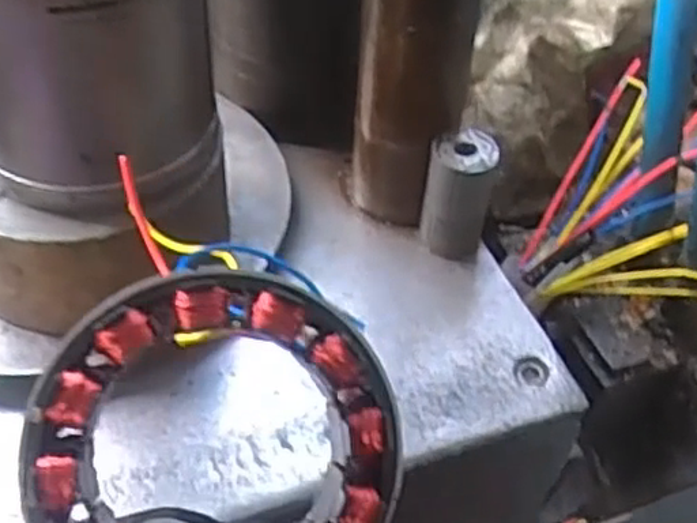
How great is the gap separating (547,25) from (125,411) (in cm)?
46.7

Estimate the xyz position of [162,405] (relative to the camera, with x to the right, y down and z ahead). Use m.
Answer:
(-0.095, 0.074, 0.445)

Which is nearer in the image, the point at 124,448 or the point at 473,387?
the point at 124,448

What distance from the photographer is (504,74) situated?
0.699m

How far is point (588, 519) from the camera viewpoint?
2.026 ft

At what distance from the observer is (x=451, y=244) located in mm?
518

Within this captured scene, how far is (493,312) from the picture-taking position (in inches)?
19.67

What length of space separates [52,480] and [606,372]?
42.3cm

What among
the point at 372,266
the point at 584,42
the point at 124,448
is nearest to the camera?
the point at 124,448

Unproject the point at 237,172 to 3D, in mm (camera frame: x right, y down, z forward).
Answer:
(-70, -56, 543)

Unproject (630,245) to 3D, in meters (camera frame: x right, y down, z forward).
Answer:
(0.201, -0.011, 0.608)

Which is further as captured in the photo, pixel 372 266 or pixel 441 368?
pixel 372 266

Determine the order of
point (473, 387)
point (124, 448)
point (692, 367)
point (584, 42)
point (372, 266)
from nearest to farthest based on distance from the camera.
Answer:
point (124, 448) < point (473, 387) < point (372, 266) < point (692, 367) < point (584, 42)

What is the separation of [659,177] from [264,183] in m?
0.271

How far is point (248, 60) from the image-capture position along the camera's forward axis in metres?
0.563

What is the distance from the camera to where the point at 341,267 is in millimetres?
518

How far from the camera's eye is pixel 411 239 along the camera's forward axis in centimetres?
54.2

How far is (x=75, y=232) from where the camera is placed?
1.334 ft

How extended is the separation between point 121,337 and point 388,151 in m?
0.281

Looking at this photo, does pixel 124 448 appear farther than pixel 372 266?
No

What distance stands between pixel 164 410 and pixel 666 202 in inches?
14.65

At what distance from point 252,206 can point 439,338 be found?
13.8cm

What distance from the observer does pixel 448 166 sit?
48.4 cm
